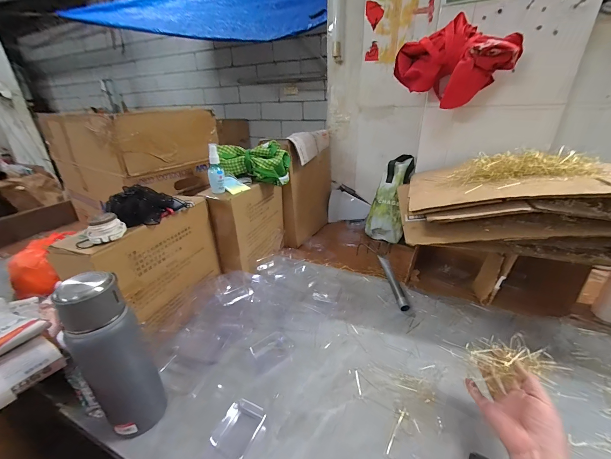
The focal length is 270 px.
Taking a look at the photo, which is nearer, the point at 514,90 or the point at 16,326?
the point at 16,326

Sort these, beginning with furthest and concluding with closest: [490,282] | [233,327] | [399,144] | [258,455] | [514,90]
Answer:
[399,144], [514,90], [490,282], [233,327], [258,455]

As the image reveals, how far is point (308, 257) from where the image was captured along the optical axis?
953 mm

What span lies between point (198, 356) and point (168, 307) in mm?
132

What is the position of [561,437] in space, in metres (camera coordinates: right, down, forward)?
(0.303, 0.246, 0.315)

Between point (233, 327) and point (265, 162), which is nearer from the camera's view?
point (233, 327)

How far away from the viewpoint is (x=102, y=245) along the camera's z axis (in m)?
0.454

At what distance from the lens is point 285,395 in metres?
0.488

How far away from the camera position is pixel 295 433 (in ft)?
1.411

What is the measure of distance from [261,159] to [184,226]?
0.940 feet

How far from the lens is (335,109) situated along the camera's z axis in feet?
3.531

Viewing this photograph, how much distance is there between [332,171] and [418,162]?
15.26 inches

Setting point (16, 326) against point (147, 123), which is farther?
point (147, 123)

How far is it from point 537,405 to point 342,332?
346mm

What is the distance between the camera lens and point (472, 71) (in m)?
0.644

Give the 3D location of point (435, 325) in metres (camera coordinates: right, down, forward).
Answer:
(0.303, 0.223, 0.618)

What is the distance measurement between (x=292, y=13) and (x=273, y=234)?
1.690 metres

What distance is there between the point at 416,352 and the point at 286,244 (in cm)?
55.0

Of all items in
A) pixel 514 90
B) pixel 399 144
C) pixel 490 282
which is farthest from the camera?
pixel 399 144

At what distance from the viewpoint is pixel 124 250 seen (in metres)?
0.484

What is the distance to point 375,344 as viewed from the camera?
582mm

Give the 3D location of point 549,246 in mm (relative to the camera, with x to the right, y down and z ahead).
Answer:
(482, 33, 524)

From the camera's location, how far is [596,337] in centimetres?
58.4
